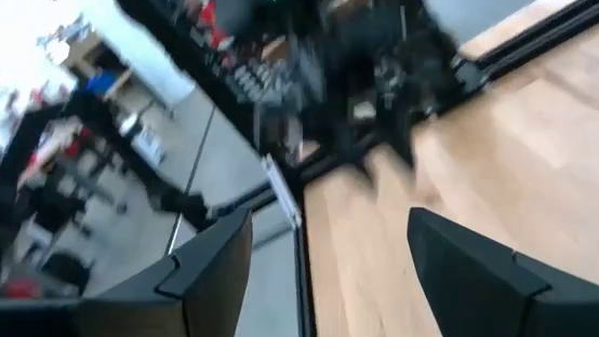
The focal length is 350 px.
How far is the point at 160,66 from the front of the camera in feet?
16.978

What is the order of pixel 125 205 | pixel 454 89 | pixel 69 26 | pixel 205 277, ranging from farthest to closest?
pixel 69 26
pixel 125 205
pixel 454 89
pixel 205 277

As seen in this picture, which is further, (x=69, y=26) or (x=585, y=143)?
(x=69, y=26)

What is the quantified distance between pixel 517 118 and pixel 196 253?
60.7 cm

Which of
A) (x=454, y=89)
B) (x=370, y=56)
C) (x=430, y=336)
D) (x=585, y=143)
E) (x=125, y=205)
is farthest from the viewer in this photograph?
(x=125, y=205)

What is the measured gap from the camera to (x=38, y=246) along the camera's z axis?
3248 millimetres

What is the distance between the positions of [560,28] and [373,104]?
52.6 centimetres

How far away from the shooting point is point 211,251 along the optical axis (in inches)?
2.91

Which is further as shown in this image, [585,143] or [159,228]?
[159,228]

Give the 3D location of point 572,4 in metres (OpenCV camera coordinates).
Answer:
(0.502, -0.301, 0.633)

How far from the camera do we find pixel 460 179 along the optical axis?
530 mm

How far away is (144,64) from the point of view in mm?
5124

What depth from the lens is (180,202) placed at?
777 millimetres

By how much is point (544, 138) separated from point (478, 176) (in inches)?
4.03

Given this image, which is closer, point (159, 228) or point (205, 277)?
point (205, 277)

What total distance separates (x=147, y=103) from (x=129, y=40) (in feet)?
3.176

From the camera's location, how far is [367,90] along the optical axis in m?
0.314

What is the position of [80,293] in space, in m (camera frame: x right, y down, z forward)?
(-1.810, 1.032, 2.898)

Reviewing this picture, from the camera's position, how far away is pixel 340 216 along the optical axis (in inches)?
24.75

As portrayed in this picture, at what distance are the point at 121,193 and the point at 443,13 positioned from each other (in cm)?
402.9

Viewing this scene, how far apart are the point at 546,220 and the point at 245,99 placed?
49.4 cm

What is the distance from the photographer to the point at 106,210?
4.205m

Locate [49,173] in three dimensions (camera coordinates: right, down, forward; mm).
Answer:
(-2543, 49, 3546)
